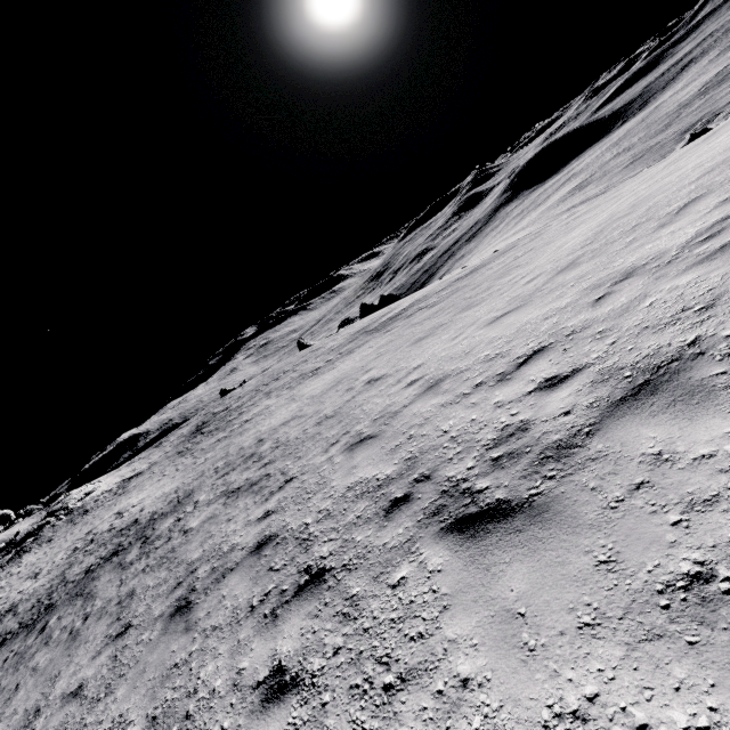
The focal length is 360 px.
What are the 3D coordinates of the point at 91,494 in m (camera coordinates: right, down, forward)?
(-31.83, 15.09, 42.53)

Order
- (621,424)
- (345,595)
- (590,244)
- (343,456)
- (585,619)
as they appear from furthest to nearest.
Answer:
1. (590,244)
2. (343,456)
3. (345,595)
4. (621,424)
5. (585,619)

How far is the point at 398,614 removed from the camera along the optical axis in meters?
2.94

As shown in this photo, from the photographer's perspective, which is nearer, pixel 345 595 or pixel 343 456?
pixel 345 595

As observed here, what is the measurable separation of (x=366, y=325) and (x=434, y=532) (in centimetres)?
2456

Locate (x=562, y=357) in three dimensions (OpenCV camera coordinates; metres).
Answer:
(2.48, -0.09, 4.57)

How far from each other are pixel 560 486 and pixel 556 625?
1055mm

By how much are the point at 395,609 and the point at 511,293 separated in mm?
8262

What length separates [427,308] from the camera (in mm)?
17656

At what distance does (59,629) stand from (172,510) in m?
4.55

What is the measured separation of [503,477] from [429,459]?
134cm

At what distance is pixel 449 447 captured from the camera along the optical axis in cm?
455

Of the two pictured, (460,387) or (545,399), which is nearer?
(545,399)

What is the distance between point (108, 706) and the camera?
16.7 ft

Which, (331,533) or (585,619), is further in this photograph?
(331,533)

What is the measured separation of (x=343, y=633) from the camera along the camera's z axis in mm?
3207

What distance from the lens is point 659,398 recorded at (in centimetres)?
285

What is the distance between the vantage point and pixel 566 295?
6.37 m

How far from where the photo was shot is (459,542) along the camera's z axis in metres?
3.12

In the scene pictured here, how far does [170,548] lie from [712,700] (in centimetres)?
1176

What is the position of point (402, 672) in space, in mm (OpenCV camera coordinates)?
(251, 2082, 2473)

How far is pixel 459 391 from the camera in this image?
5895mm

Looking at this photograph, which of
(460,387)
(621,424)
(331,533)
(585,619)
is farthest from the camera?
(460,387)
